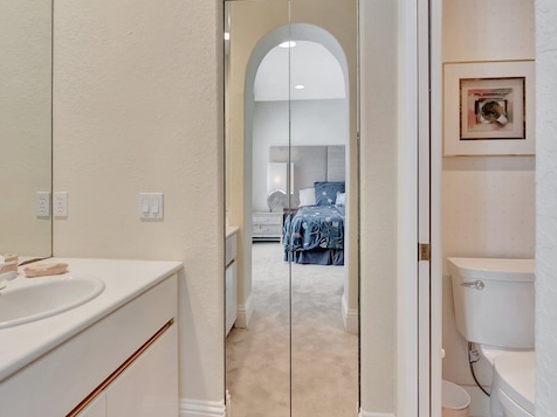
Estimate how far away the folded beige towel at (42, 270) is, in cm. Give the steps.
Edges: (23, 272), (68, 267)
Real size ≈ 18.3 cm
Size in the image = sqrt((68 - 23)^2 + (272 - 267)^2) = 45 px
Focal length ≈ 340 px
Depth = focal length * real size / size in the image = 340 * 18.3 / 45 = 138.3 cm
